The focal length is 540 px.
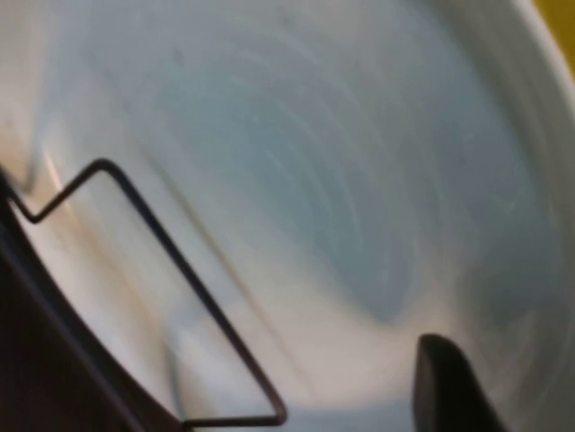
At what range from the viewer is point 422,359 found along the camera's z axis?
0.339ft

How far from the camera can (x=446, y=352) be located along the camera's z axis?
0.103 meters

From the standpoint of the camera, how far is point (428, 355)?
4.02 inches

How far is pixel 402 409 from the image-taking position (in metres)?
0.136

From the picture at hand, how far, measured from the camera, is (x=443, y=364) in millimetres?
98

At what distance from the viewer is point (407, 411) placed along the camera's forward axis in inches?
5.35

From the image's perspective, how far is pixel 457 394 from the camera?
0.088 m

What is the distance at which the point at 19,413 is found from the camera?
0.206 m
